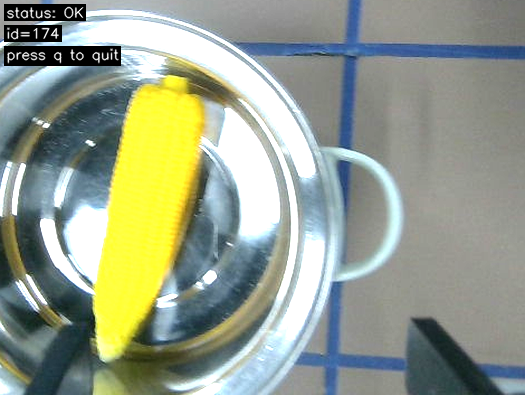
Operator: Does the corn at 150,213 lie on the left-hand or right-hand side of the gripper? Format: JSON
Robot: {"estimate": "left"}
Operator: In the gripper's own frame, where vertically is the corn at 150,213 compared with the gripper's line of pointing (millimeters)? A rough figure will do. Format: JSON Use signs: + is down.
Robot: {"down_mm": -3}
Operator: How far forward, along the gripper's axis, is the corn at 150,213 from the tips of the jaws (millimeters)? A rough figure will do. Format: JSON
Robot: {"estimate_mm": 148}
